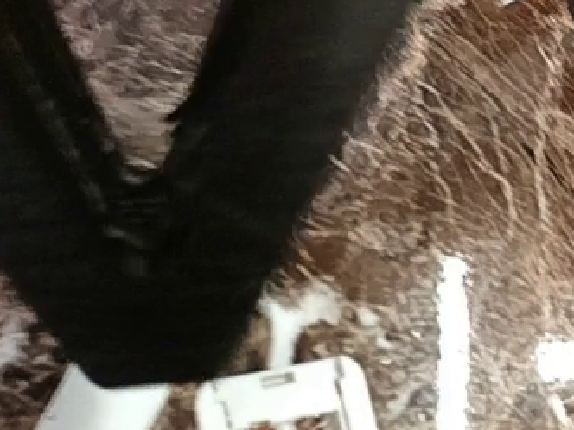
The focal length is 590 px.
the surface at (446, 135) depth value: 0.170 meters.
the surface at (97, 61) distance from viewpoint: 0.178 meters.
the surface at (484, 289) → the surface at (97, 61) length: 0.133 meters.
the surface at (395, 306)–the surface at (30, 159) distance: 0.119 meters.
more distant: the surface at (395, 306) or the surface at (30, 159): The surface at (395, 306).
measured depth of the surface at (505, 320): 0.146 meters.
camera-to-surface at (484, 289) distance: 0.149 meters.
